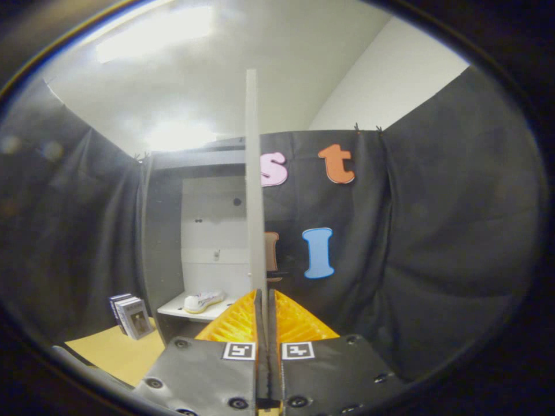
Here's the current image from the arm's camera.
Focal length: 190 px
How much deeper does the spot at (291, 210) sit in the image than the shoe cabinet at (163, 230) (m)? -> 0.429 m
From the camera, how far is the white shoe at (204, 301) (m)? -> 0.505 m
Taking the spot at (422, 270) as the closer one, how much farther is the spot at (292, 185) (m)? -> 0.424 m
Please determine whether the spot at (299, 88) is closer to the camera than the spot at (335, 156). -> No
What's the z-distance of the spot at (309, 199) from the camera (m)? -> 1.018 m
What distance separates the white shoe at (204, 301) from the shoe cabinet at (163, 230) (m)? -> 0.319 m
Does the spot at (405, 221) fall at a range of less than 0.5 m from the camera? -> No
